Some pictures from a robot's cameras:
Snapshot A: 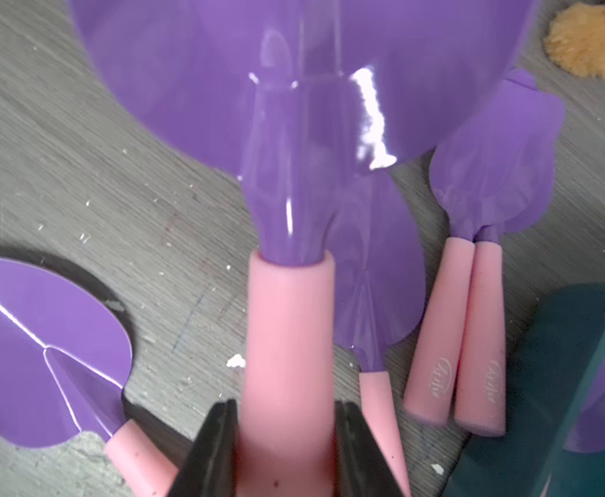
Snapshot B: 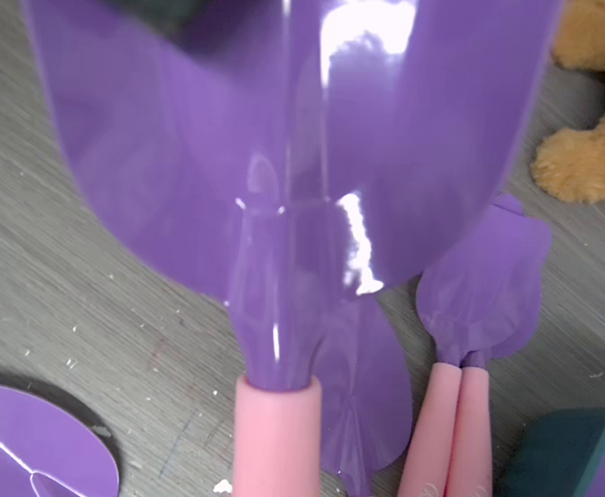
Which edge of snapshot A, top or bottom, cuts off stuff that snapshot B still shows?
top

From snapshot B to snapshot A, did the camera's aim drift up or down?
down

